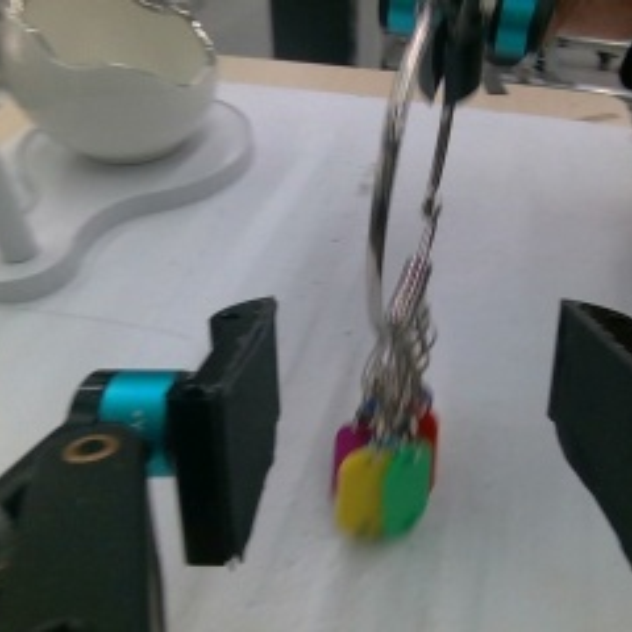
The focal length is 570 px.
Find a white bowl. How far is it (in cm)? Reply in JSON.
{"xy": [111, 67], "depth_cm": 33.0}
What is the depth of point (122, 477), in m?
0.063
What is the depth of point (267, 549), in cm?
22.0
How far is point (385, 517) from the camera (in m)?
0.216
